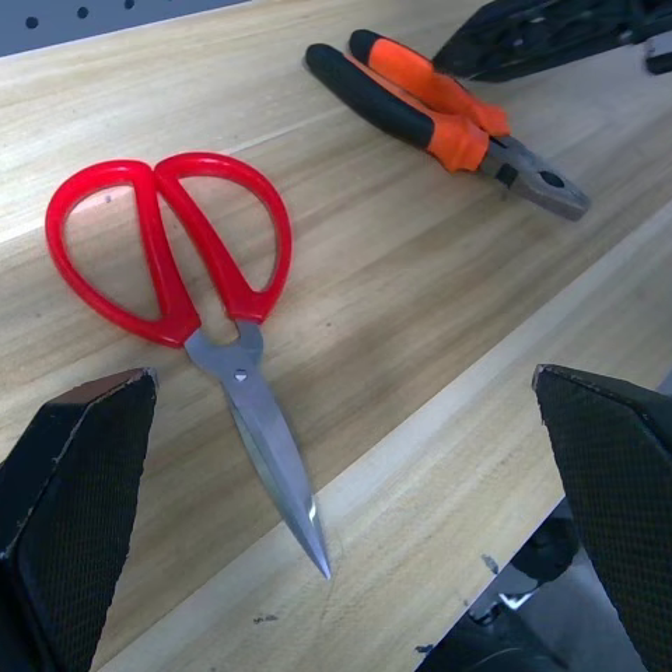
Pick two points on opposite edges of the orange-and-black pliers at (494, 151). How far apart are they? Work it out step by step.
True size ≈ 15.2 cm
Edges: (325, 45), (587, 209)
Size in the image = √((587 - 325)² + (209 - 45)²) = 309 px
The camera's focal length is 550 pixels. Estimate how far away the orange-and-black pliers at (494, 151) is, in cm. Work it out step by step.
Depth = focal length × true size / size in the image = 550 × 15.2 / 309 = 27.1 cm
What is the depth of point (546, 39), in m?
0.20
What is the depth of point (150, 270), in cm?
20.7
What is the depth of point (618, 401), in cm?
7.8
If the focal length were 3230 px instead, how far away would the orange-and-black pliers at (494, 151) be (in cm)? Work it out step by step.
Depth = focal length × true size / size in the image = 3230 × 15.2 / 309 = 158.9 cm
